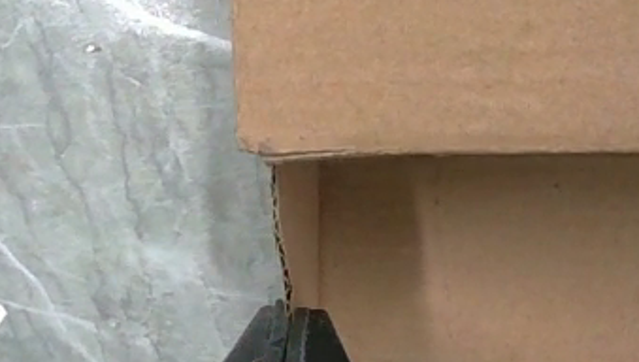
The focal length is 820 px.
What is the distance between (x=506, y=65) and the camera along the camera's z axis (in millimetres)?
110

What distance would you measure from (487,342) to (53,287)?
0.102 meters

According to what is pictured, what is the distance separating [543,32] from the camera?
0.359 ft

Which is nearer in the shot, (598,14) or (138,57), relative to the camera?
(598,14)

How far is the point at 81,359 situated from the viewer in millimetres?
194

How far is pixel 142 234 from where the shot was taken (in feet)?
0.620

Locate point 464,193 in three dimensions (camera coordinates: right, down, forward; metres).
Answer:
(0.031, 0.003, 0.173)

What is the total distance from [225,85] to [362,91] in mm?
75

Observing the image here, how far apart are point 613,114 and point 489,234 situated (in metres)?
0.068

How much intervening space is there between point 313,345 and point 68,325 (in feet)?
0.316

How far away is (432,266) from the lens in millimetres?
175

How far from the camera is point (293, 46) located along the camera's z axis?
11.4cm

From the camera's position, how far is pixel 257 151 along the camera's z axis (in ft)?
0.381

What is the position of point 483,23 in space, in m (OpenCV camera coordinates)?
(0.022, -0.021, 0.110)

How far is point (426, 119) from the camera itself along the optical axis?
0.112m

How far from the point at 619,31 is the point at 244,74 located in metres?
0.051

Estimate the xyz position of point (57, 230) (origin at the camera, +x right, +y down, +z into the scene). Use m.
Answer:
(-0.062, 0.012, 0.193)

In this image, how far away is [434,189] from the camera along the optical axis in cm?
17.4

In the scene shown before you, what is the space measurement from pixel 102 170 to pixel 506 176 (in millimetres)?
91
